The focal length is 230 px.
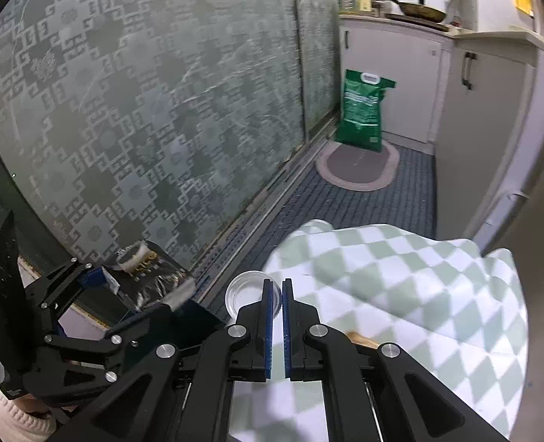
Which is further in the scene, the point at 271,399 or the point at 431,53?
the point at 431,53

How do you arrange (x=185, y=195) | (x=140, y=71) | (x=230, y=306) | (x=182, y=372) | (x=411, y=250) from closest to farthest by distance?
(x=182, y=372)
(x=230, y=306)
(x=411, y=250)
(x=140, y=71)
(x=185, y=195)

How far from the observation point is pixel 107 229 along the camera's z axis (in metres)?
0.343

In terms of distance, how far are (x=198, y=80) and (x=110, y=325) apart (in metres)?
0.538

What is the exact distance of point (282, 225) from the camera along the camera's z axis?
0.842 metres

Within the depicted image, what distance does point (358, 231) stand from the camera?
0.793 ft

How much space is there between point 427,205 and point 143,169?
1010mm

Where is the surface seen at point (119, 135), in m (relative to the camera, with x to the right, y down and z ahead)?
(-0.255, -0.145, 0.310)

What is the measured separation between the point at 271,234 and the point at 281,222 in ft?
0.212

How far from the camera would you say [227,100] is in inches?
19.93

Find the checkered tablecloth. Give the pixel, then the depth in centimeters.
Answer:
(410, 291), 16.5 centimeters

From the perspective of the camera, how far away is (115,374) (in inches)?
3.57

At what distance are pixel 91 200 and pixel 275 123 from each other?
599 millimetres

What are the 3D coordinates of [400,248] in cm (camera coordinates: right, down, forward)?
(13.4, 2.8, 21.5)

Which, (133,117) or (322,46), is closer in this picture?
(133,117)

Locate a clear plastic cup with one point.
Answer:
(246, 297)

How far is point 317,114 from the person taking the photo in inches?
42.36

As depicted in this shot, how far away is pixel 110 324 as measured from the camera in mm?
354

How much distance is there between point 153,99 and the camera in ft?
1.112
